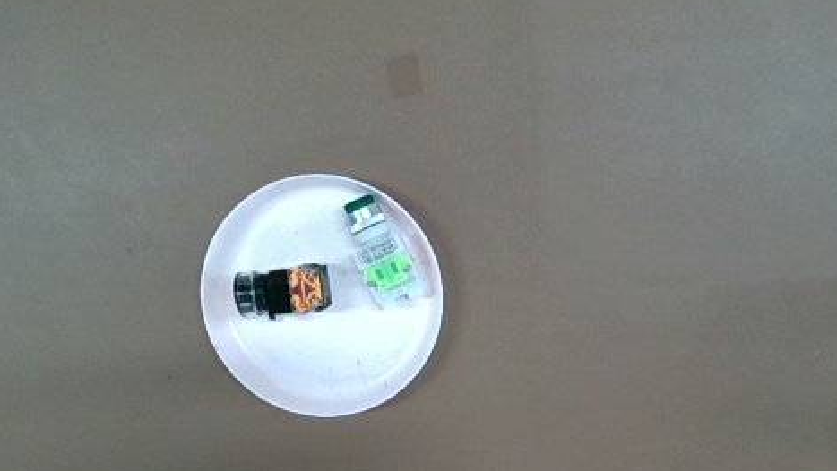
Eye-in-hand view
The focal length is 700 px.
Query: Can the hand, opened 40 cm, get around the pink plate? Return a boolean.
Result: true
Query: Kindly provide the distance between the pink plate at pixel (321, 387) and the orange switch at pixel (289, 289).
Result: ~8.7 cm
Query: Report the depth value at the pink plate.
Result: ~55.3 cm
